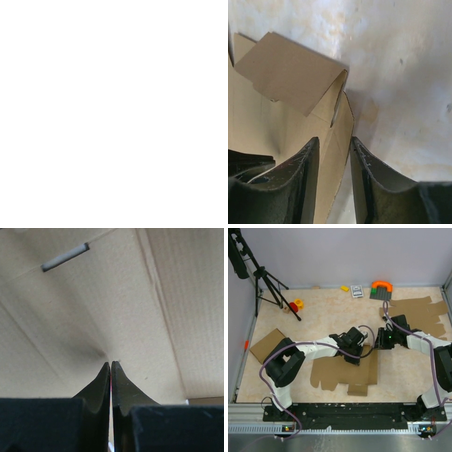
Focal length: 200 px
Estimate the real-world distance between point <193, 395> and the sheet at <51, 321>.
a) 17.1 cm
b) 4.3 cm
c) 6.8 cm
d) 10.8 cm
a
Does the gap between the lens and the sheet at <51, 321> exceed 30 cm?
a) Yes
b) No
b
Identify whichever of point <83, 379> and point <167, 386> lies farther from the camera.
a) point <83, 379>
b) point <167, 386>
b
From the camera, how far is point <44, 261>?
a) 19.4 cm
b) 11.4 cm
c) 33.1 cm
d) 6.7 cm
b
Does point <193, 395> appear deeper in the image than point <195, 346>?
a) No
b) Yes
b
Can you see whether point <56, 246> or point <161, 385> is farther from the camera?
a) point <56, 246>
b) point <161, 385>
b
